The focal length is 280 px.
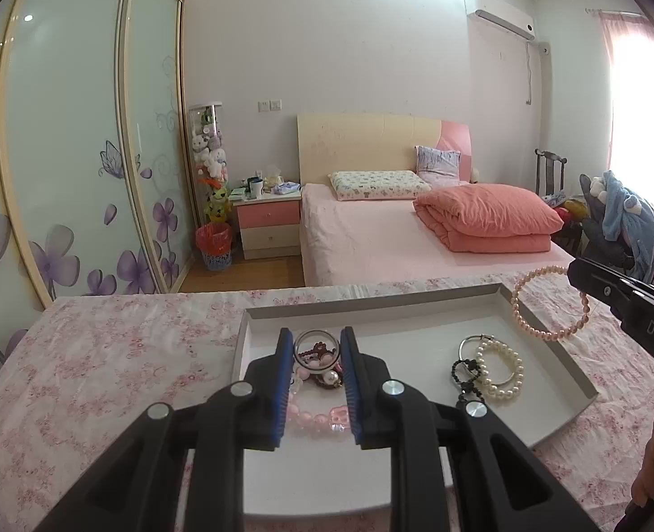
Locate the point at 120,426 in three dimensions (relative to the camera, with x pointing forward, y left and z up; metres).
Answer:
(0.169, 0.190, -0.149)

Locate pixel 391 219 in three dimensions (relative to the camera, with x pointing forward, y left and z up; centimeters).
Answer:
(145.3, -34.9, 25.2)

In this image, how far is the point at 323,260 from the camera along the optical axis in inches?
43.78

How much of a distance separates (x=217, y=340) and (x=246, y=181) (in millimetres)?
1999

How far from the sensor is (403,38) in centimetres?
163.0

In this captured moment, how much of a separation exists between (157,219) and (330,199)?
1103 mm

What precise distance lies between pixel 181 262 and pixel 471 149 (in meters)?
2.631

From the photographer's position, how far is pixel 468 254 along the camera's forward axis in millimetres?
1131

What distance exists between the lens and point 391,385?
0.256ft

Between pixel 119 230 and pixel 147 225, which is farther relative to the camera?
pixel 147 225

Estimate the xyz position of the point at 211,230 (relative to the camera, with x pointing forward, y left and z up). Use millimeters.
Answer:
(1876, 836, 260)

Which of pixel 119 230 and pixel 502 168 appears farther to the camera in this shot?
pixel 502 168

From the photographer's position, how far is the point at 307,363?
9.59 inches

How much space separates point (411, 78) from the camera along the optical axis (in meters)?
1.814

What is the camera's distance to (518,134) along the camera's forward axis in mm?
2111

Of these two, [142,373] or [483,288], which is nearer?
[142,373]

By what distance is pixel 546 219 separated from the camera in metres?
1.034

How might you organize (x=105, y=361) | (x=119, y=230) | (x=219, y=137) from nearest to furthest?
1. (x=105, y=361)
2. (x=119, y=230)
3. (x=219, y=137)

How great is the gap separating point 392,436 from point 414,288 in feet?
1.070

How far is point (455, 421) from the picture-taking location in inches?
2.70

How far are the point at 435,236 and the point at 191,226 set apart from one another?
1771 millimetres

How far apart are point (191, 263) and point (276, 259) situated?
0.672 metres

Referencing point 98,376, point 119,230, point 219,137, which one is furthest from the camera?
point 219,137
